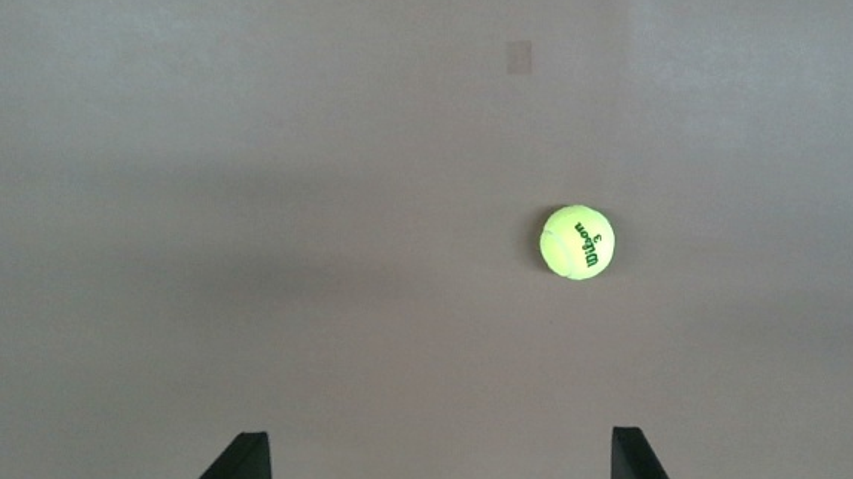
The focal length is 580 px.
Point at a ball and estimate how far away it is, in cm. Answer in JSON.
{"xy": [576, 241], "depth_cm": 50.7}
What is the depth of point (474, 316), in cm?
58.6
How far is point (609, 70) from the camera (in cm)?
53.8
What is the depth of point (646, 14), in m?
0.53
